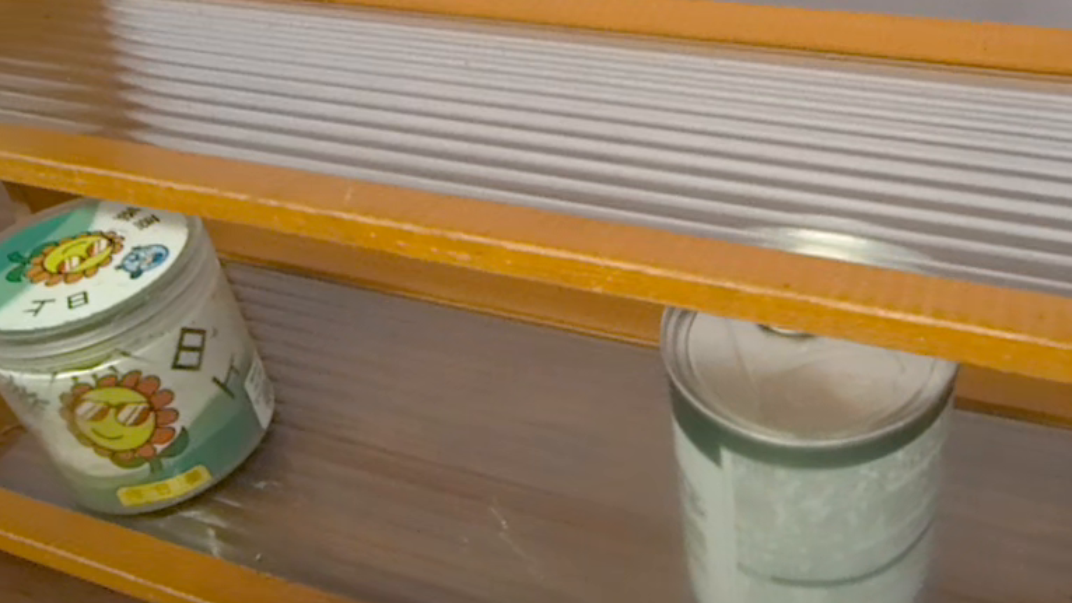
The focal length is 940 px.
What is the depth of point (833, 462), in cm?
22.0
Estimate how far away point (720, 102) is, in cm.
28.6
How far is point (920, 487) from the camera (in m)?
0.238
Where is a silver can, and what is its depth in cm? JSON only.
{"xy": [815, 421], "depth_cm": 22.2}
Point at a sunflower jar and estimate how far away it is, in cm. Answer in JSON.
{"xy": [97, 316], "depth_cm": 31.6}
